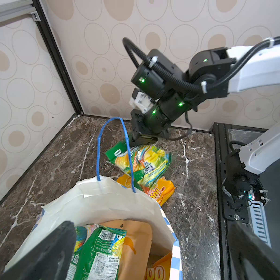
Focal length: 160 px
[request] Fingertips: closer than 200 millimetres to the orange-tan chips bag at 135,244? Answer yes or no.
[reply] no
